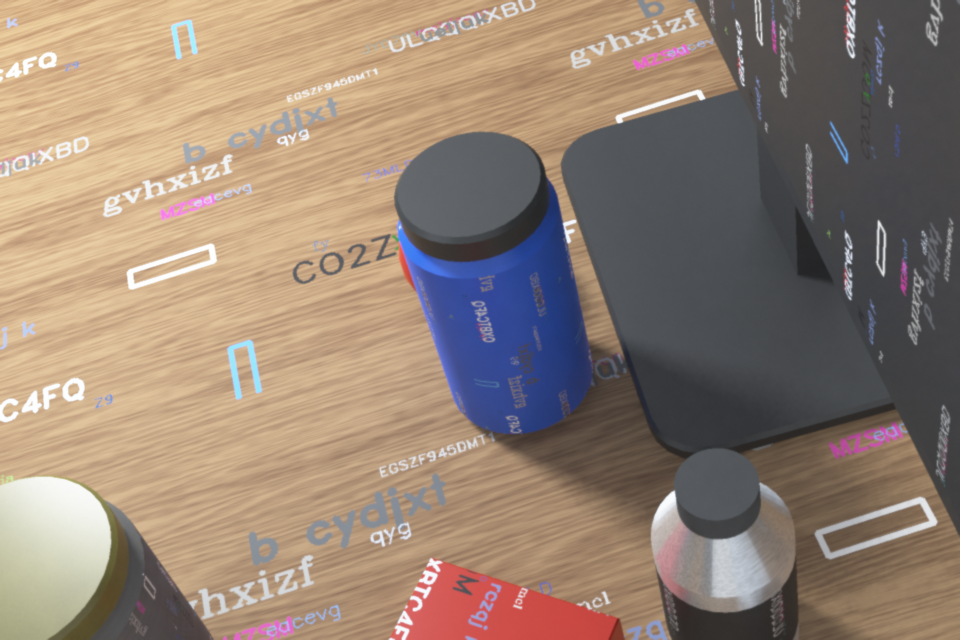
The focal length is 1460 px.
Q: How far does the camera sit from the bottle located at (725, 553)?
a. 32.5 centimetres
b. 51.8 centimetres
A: b
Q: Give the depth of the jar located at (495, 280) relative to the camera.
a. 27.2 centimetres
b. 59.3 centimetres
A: b
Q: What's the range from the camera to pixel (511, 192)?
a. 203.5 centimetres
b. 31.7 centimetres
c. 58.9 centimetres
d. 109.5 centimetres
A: c
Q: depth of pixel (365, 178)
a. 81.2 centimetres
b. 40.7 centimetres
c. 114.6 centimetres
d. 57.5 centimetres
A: a
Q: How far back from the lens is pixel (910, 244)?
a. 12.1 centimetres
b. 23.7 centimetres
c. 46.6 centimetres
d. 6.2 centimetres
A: c
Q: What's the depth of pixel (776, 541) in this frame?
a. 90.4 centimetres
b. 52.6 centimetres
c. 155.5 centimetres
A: b
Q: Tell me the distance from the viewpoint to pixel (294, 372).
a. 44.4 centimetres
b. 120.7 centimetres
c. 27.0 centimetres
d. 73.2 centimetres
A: d
